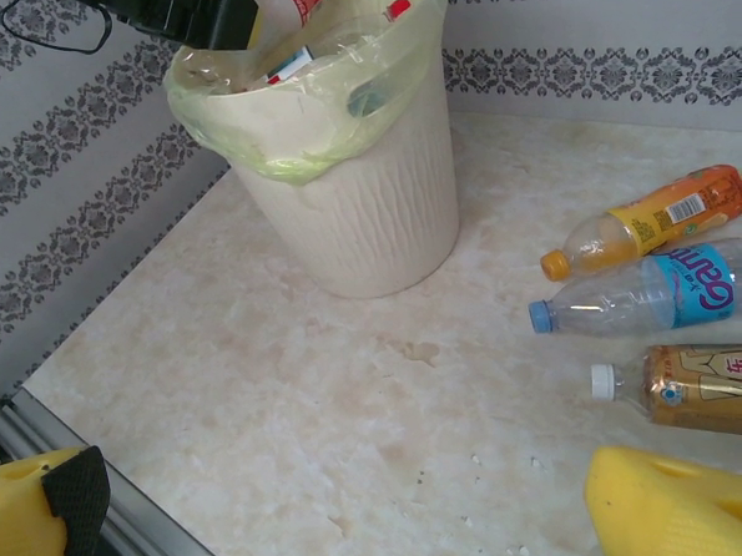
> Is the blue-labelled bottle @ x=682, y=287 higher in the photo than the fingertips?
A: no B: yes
B
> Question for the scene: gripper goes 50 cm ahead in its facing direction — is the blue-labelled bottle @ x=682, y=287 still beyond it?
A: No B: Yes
A
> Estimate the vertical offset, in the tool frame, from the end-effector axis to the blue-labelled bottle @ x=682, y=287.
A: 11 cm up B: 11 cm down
B
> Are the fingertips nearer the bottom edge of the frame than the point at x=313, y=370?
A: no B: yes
B
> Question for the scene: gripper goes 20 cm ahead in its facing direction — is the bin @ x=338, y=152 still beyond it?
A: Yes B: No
A
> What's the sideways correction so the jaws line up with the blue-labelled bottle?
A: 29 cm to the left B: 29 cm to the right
B
